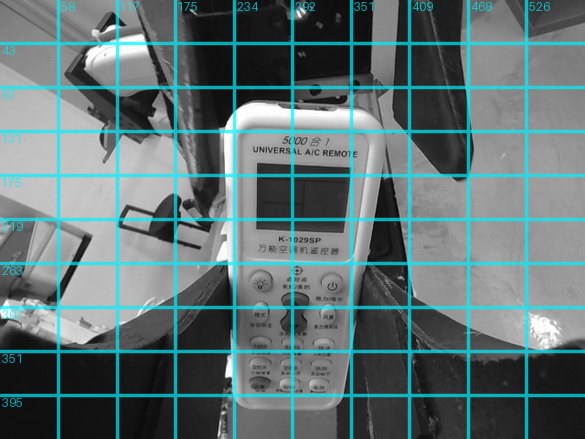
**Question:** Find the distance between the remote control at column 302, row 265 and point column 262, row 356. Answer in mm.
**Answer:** 44 millimetres.

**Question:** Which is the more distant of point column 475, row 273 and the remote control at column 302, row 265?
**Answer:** Point column 475, row 273.

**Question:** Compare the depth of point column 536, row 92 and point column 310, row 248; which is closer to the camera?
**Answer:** Point column 310, row 248.

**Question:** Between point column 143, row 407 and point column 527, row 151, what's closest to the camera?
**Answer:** Point column 143, row 407.

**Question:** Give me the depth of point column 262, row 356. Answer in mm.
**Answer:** 142 millimetres.

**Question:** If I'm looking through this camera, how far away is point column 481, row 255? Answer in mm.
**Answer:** 368 millimetres.

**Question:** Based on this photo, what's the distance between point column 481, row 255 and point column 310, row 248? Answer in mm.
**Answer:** 308 millimetres.

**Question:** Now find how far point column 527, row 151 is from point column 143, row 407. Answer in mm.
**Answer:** 433 millimetres.

